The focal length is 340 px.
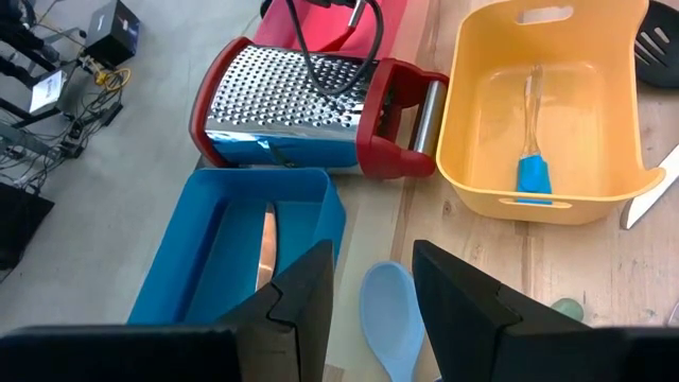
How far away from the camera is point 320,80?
1.137 feet

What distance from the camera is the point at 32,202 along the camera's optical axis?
2.09m

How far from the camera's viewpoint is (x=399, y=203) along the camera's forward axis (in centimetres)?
35.8

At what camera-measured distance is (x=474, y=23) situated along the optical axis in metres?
0.33

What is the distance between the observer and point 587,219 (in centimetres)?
26.0

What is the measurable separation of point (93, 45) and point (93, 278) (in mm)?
1863

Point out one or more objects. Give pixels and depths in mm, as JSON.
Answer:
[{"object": "pale blue-grey spoon", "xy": [392, 317], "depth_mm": 297}, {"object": "teal tray", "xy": [212, 244], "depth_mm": 420}]

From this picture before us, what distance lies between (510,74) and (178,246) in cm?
41.1

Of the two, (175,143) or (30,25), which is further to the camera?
(30,25)

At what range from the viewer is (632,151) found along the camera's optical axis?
0.24m

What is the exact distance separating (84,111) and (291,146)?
291.7cm

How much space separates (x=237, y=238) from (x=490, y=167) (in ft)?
0.96

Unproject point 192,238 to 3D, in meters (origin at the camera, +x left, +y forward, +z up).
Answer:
(0.174, 0.398, -0.051)

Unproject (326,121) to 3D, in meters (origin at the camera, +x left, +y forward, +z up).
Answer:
(0.015, 0.325, 0.069)

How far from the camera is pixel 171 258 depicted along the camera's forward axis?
373mm

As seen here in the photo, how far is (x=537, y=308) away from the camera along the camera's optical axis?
64 mm

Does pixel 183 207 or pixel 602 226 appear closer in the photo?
pixel 602 226

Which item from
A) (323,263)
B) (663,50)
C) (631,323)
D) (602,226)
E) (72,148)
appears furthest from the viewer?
(72,148)
